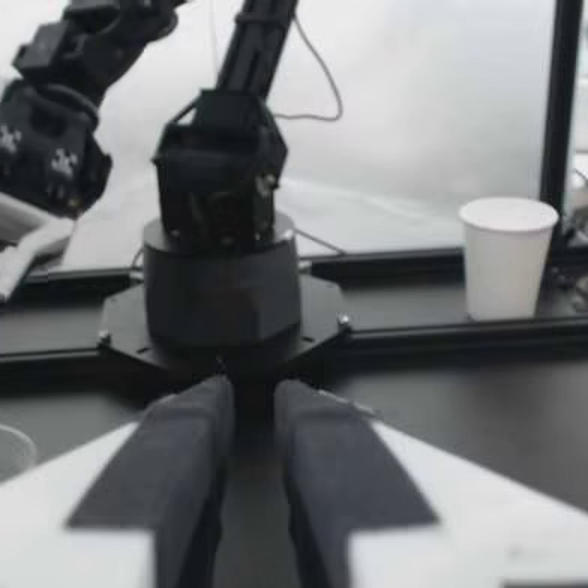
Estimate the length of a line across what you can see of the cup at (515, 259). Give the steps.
Actual size ≈ 6.1 cm
Edges: (465, 259), (545, 259)
Size in pixels = 545 - 465 = 80 px
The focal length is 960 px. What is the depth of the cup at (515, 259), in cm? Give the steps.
Depth = focal length × actual size / size in pixels = 960 × 6.1 / 80 = 73.2 cm
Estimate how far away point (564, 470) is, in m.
0.583
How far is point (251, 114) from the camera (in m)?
0.637
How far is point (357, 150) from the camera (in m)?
0.960
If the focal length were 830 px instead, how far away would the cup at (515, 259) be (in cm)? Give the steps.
Depth = focal length × actual size / size in pixels = 830 × 6.1 / 80 = 63.3 cm
